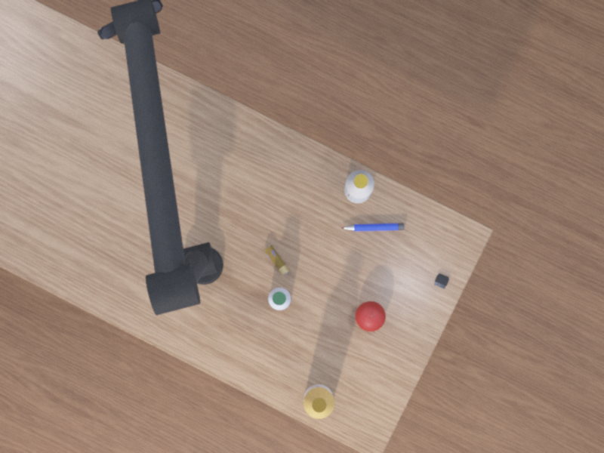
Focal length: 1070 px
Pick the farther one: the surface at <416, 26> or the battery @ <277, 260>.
The surface at <416, 26>
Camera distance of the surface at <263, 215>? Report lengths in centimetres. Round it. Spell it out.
Two hundred forty-two centimetres
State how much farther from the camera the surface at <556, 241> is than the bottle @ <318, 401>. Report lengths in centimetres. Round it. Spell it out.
One hundred six centimetres
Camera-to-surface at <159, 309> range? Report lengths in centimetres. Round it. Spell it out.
One hundred sixty-nine centimetres
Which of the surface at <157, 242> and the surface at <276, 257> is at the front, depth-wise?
The surface at <157, 242>
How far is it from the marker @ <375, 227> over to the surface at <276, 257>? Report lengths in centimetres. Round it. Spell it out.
Twenty-three centimetres
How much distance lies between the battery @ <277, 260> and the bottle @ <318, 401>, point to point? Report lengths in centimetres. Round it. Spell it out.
Thirty-six centimetres
